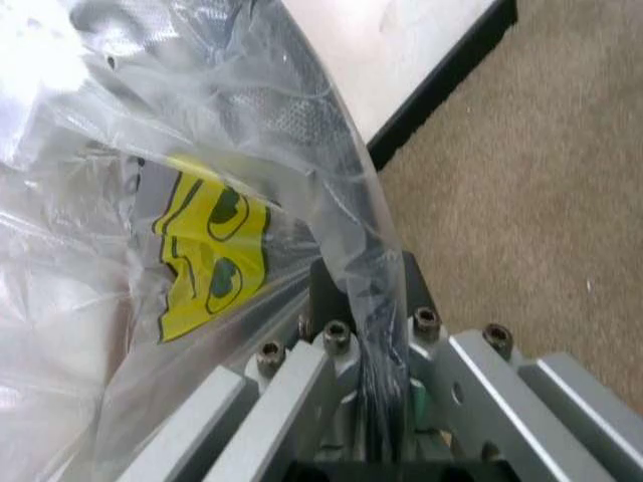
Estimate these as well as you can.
Of the pair the spot at pixel x=191, y=275 and the spot at pixel x=586, y=151, the one farther out is the spot at pixel x=586, y=151.
Of the pair the spot at pixel x=624, y=335 and the spot at pixel x=147, y=241, the one farther out is the spot at pixel x=624, y=335.
Of the pair the spot at pixel x=607, y=253 and the spot at pixel x=539, y=41, the one farther out is the spot at pixel x=539, y=41.
The distance from the spot at pixel x=624, y=335 to the spot at pixel x=191, y=275 is 399 mm.
In this image, the depth of the spot at pixel x=570, y=26 is roughly 450 mm.
